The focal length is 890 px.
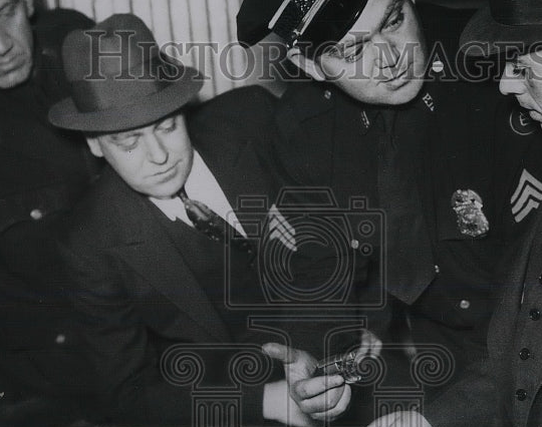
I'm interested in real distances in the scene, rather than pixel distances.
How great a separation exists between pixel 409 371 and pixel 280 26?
0.95 meters

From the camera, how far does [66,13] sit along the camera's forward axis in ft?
7.69

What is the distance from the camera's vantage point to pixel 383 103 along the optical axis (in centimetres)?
229

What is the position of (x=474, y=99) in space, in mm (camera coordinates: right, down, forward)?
(519, -290, 2262)

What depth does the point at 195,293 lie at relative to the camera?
233cm

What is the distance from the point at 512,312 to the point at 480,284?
109 millimetres

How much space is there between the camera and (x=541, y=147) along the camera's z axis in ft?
7.32

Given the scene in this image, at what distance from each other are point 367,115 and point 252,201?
14.7 inches

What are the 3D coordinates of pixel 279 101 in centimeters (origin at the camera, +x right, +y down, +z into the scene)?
(2, -29, 232)

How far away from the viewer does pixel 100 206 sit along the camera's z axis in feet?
7.72

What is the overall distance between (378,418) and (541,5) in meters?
1.11

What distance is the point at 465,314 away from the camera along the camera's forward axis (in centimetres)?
228

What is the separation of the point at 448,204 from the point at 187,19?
82cm

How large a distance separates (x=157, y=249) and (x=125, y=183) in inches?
7.5

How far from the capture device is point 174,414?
7.69ft

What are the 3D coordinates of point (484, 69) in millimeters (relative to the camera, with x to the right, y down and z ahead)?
(541, -365, 2254)

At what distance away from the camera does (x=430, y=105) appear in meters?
2.27

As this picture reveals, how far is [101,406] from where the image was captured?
2373 mm
